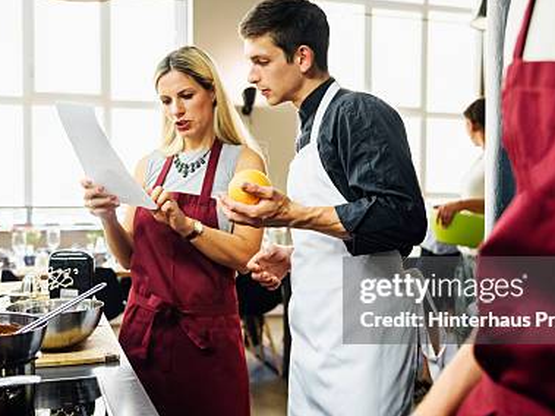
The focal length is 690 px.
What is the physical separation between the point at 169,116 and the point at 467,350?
1733mm

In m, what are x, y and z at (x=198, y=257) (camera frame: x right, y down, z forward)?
(-0.25, 0.16, 2.19)

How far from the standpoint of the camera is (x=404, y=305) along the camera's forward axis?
77.5 inches

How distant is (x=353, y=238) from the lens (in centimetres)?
179

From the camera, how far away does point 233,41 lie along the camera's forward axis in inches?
279

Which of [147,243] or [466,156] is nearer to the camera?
[147,243]

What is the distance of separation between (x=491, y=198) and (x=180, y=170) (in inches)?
47.8

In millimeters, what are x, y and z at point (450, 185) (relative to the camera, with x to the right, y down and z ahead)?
(2152, -283, 8603)

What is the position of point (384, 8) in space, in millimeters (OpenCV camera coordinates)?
(1272, -2380, 8178)

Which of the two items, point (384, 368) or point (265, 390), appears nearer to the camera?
point (384, 368)

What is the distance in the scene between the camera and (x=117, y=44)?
7370mm

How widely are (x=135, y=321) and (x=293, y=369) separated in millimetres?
522

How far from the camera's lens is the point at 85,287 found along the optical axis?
6.84ft

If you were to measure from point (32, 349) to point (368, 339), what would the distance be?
103 centimetres

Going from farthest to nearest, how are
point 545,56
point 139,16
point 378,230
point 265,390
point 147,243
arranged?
point 139,16 > point 265,390 > point 147,243 > point 378,230 > point 545,56

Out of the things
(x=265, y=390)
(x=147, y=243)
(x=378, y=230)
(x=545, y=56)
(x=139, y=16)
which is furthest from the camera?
(x=139, y=16)

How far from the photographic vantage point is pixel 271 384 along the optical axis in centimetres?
467

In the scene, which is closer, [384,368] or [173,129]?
[384,368]

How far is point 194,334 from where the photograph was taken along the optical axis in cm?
210

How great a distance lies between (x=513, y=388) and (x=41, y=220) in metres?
6.90

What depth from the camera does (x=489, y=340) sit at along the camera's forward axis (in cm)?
82

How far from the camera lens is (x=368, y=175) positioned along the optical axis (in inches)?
71.1

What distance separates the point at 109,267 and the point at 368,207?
9.57 ft
